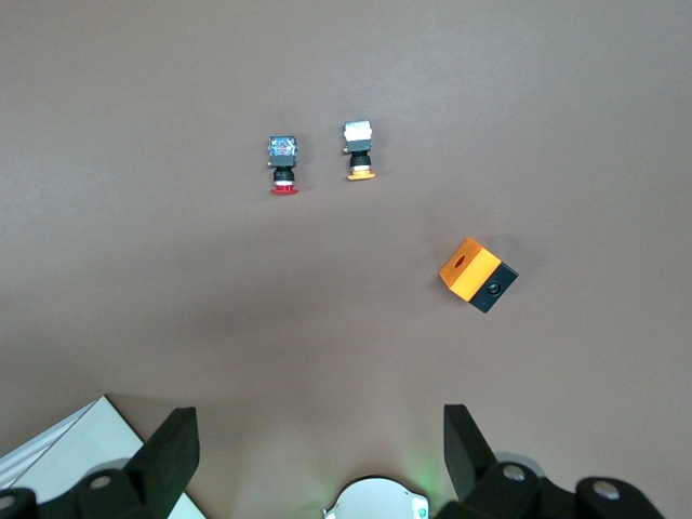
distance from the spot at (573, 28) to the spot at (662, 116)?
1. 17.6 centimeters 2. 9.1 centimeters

1

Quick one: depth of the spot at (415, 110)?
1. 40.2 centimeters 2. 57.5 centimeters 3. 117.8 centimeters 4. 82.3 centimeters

2

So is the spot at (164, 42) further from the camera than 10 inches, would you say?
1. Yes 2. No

1

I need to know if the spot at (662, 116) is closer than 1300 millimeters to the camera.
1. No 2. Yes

2

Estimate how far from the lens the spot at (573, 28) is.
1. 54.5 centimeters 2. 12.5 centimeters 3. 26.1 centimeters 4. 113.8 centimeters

1

